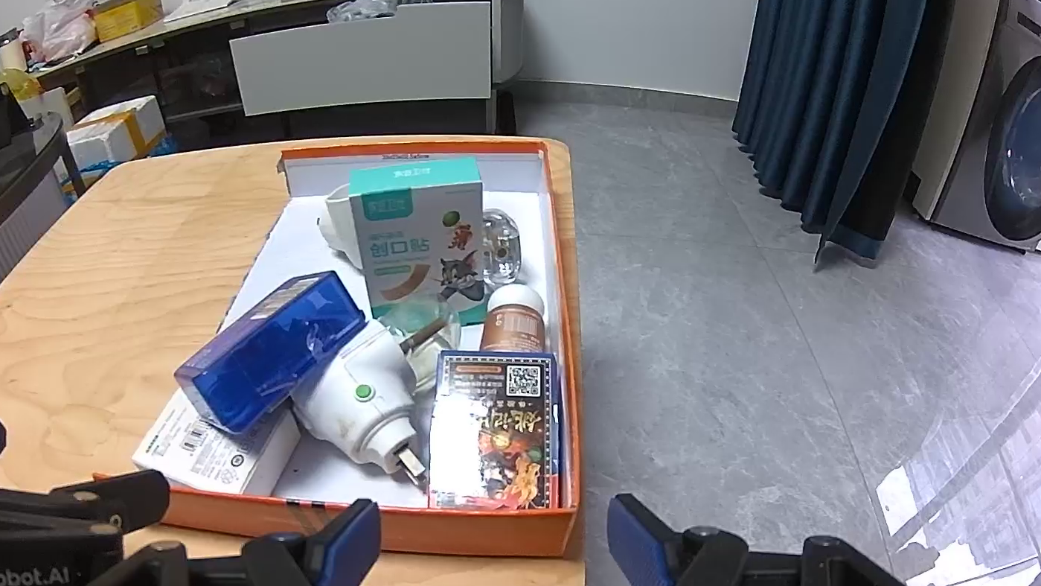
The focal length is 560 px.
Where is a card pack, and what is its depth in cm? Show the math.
Location: (498, 430)
Opposite edges: (431, 430), (559, 430)
Size in pixels = 559 - 431 = 128 px
Physical size ≈ 5.9 cm
Depth = focal length * physical size / size in pixels = 560 * 5.9 / 128 = 25.8 cm
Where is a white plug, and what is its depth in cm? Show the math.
Location: (361, 407)
Opposite edges: (330, 361), (422, 465)
Size in pixels = sqrt((422 - 330)^2 + (465 - 361)^2) = 139 px
Physical size ≈ 6.7 cm
Depth = focal length * physical size / size in pixels = 560 * 6.7 / 139 = 27.0 cm
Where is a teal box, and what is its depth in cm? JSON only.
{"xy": [417, 240], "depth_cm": 29.8}
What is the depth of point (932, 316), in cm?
97.4
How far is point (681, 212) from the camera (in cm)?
118.4
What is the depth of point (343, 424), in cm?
25.7
